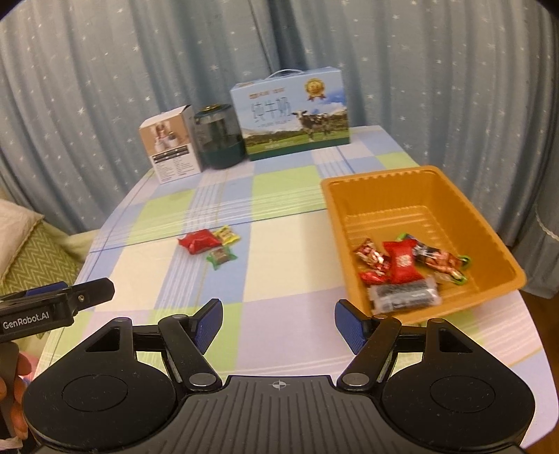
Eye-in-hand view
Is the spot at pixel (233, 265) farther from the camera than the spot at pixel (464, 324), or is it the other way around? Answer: The spot at pixel (233, 265).
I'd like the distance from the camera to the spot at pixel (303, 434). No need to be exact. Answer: Approx. 0.04 m.
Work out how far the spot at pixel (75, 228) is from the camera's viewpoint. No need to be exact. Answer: Approx. 1.11 m.
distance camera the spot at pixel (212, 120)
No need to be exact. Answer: Approx. 0.60 m.
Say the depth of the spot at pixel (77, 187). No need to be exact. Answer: Approx. 0.95 m.
